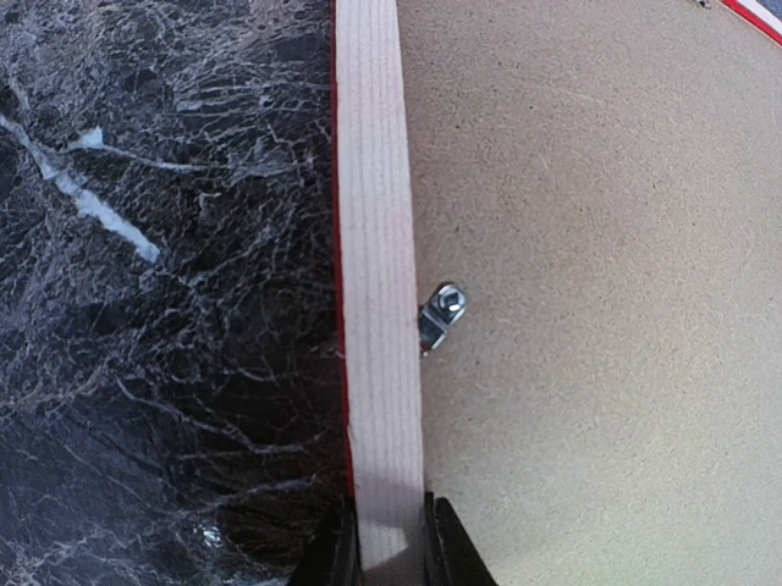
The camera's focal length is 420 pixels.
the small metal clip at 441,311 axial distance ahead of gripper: 1.0 inches
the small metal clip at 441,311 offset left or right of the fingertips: right 0.5 inches
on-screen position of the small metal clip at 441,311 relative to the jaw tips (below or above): above
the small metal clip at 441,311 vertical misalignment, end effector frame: up 1.7 inches
